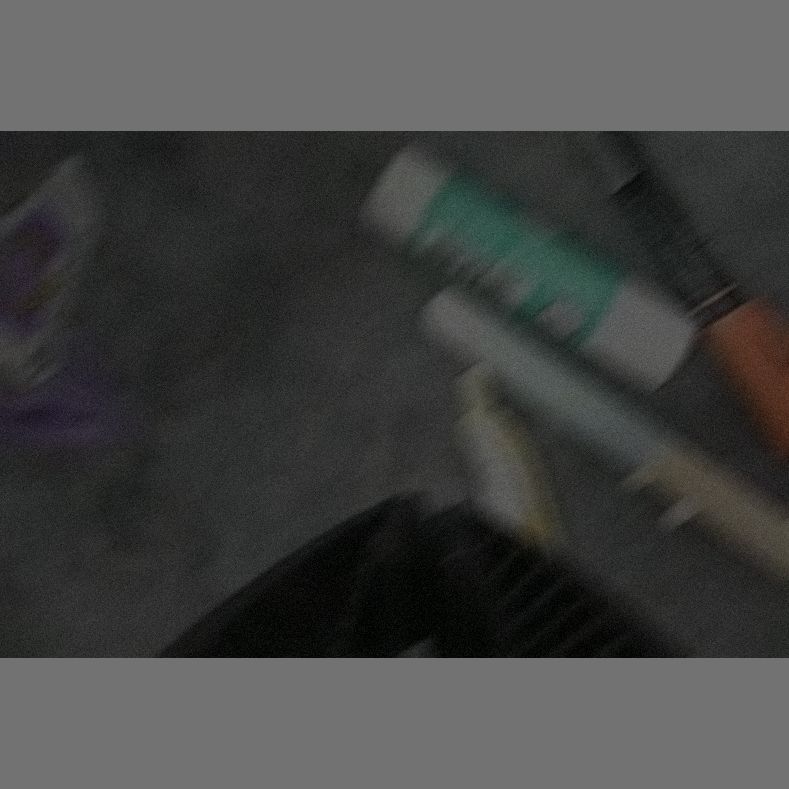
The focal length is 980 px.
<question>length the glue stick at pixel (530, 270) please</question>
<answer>8.2 centimeters</answer>
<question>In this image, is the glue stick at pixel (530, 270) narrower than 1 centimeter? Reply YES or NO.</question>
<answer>NO</answer>
